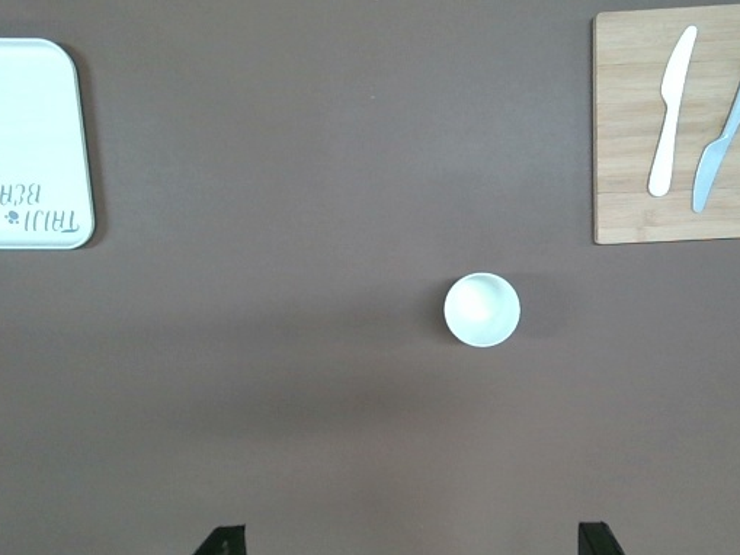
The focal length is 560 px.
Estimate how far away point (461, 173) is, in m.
0.624
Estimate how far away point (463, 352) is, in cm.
66.5
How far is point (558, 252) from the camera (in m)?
0.640
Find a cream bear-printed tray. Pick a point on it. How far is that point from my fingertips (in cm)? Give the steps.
Where the fingertips would meet: pixel (412, 532), depth ~ 16.4 cm
Cream bear-printed tray: pixel (26, 138), depth ~ 61.8 cm
Ahead = object depth - fingertip depth = 61.8 - 16.4 = 45.4 cm
Right of the fingertips ~ -45.8 cm
Down from the fingertips ~ -27.0 cm
Distance = sqrt(ahead**2 + right**2 + down**2) = sqrt(45.4**2 + (-45.8)**2 + (-27.0)**2) = 69.9 cm
